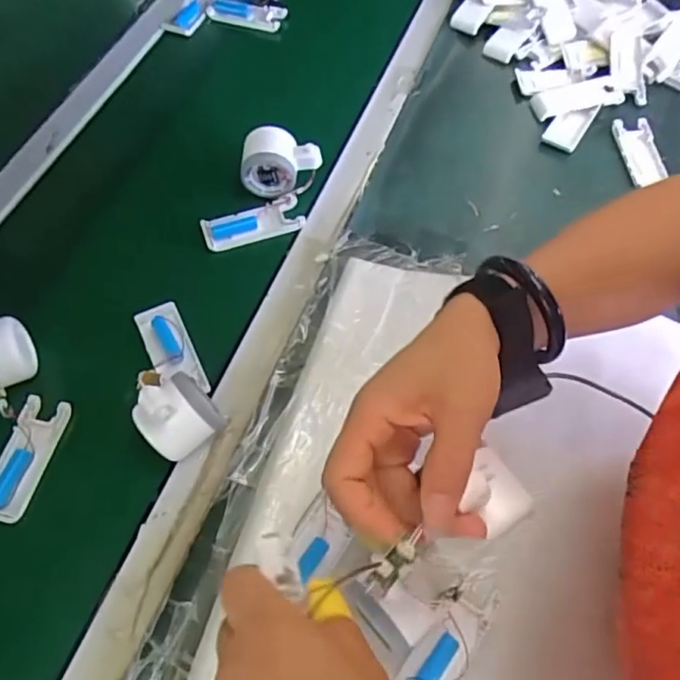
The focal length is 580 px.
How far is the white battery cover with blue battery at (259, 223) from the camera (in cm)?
62.0
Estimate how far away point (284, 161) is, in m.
0.603
